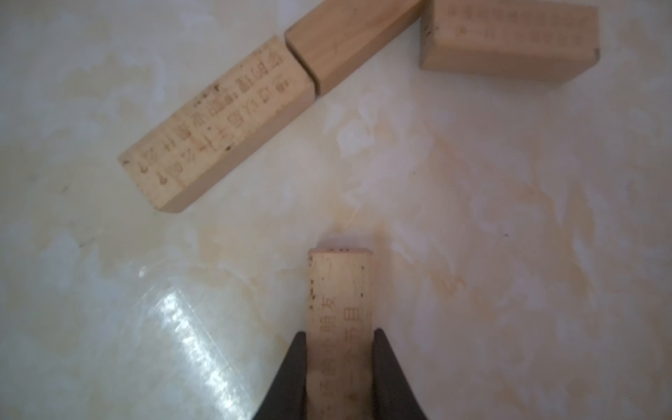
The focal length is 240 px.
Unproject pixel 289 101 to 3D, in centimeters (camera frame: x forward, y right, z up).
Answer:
(9.4, -1.7, 4.1)

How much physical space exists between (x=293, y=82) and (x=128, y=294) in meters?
0.106

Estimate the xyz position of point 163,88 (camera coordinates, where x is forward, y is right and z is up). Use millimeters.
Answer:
(104, -75, 50)

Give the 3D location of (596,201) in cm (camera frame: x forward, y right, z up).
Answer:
(11.3, 12.7, 0.4)

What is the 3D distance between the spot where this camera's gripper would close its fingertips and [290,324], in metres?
0.020

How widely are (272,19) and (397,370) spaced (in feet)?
0.467

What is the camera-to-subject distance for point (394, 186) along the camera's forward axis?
0.107m

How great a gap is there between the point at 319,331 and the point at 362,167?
2.57 inches

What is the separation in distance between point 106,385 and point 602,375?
21.5 centimetres

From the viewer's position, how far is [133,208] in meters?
0.100

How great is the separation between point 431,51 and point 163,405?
0.178 metres

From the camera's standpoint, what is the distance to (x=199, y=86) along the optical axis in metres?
0.105

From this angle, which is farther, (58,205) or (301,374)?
(58,205)

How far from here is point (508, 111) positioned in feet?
0.373

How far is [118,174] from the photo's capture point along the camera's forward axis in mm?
100

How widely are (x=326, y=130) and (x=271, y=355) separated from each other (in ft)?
0.308

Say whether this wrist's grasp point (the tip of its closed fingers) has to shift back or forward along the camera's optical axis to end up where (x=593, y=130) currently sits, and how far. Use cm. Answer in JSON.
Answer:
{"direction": "forward", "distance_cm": 2.1}

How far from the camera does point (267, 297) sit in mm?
101

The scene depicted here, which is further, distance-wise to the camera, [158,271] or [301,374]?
[158,271]

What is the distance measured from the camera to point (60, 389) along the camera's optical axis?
0.306 feet

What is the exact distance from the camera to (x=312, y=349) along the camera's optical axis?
8.0 centimetres

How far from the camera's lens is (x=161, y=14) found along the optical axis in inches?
4.15

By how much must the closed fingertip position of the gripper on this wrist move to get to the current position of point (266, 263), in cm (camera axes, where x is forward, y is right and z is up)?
(0.6, -2.9, 2.9)

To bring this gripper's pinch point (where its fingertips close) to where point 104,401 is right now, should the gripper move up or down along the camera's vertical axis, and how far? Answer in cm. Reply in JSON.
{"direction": "down", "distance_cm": 2.1}
